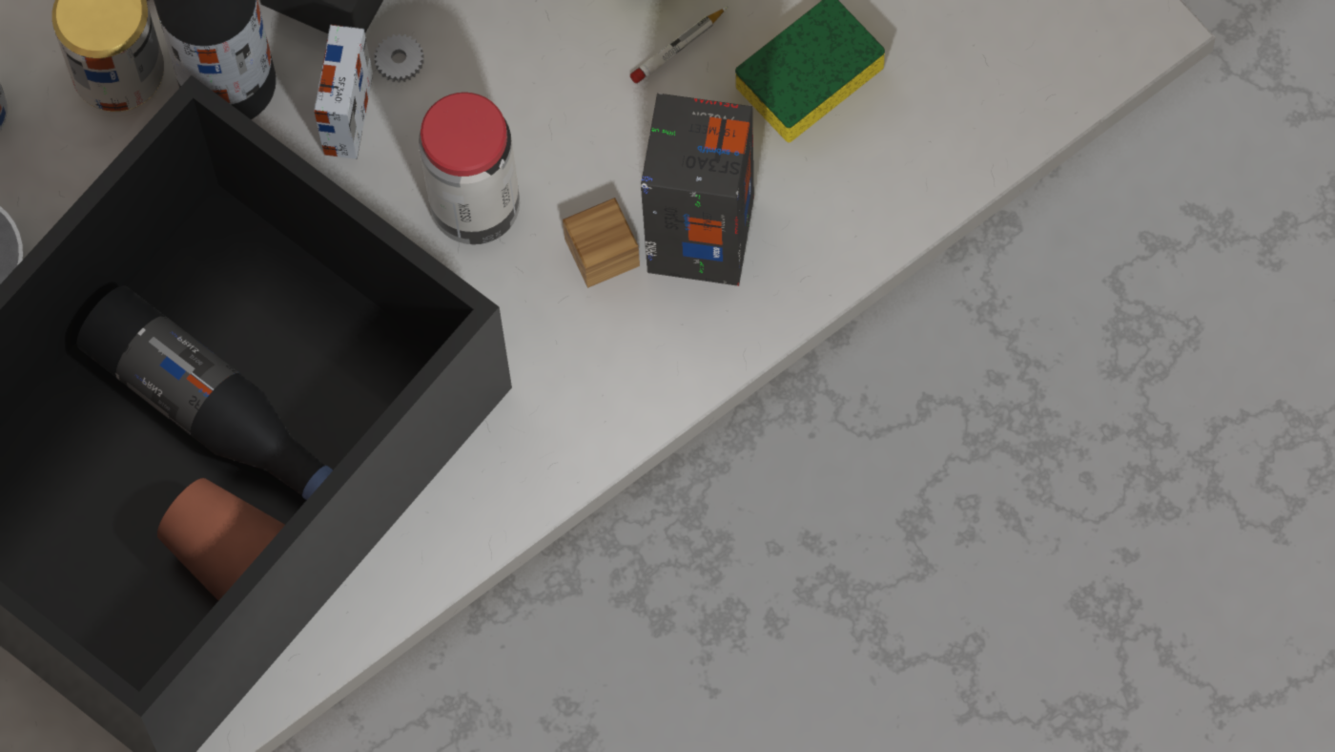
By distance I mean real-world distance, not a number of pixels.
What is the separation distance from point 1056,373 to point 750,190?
2.592ft

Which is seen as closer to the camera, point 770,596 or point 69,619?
point 69,619

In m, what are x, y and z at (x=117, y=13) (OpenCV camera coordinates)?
(-0.422, -0.278, 3.601)

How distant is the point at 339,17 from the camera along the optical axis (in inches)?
144.35

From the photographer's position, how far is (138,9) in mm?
3602

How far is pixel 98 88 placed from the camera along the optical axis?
3648mm

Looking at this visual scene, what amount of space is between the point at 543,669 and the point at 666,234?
2.577 feet

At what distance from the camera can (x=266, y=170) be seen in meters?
3.531

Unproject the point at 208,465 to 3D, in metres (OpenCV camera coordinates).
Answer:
(-0.351, 0.068, 3.583)

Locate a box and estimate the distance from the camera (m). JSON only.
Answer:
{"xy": [343, 92], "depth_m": 3.598}

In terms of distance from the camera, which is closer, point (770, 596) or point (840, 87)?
point (840, 87)

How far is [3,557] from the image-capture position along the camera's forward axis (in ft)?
11.683

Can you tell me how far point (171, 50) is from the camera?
3.589 metres

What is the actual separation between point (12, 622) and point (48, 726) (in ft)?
0.472

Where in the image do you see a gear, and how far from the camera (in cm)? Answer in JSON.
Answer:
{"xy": [404, 67], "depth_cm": 369.2}

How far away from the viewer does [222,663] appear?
11.232 ft

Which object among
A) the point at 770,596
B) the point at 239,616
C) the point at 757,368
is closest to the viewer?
the point at 239,616

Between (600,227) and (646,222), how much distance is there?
0.239ft

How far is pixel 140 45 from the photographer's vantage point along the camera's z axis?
11.844 feet
